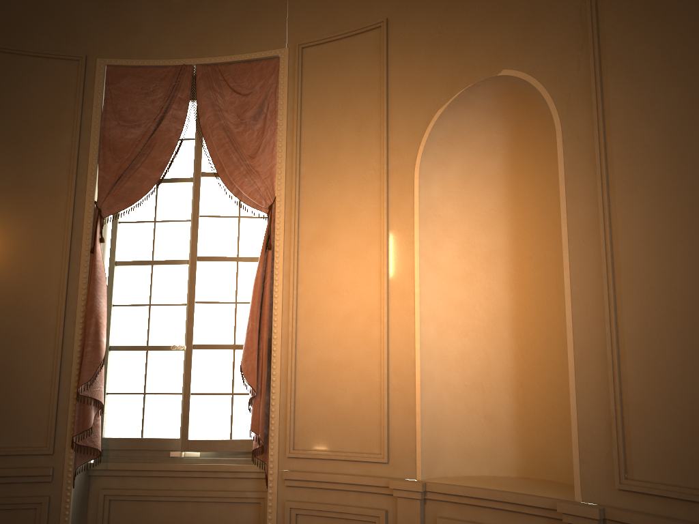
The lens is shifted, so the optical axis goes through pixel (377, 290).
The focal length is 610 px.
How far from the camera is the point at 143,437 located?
4220 millimetres

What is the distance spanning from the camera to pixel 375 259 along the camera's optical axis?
3753 mm

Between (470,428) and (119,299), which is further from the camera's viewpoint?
(119,299)

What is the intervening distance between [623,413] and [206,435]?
2696mm

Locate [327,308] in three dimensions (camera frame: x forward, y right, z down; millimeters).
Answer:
(3856, -315, 115)

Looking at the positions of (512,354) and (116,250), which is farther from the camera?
(116,250)

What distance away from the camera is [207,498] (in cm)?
409

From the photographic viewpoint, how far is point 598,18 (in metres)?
2.94

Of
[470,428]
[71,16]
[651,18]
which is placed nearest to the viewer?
[651,18]

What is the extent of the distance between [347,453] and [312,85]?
8.06 feet

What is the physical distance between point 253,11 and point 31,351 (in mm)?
2836

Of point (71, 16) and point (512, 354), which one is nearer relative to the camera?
point (512, 354)

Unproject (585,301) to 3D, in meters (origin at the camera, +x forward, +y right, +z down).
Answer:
(2.85, 0.98, 0.06)

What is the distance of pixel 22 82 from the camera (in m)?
4.29

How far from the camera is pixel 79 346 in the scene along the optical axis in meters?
4.08

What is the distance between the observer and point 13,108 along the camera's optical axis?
4.24 m

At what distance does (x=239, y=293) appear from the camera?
4.26m

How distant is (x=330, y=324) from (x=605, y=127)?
1.95 m

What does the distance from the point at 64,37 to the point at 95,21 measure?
0.82 feet

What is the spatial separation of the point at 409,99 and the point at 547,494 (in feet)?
7.95

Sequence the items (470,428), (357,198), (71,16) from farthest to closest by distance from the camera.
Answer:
(71,16), (357,198), (470,428)

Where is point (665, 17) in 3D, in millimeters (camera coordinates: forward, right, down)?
(2631, 1251, -1185)

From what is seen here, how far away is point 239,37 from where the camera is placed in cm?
439
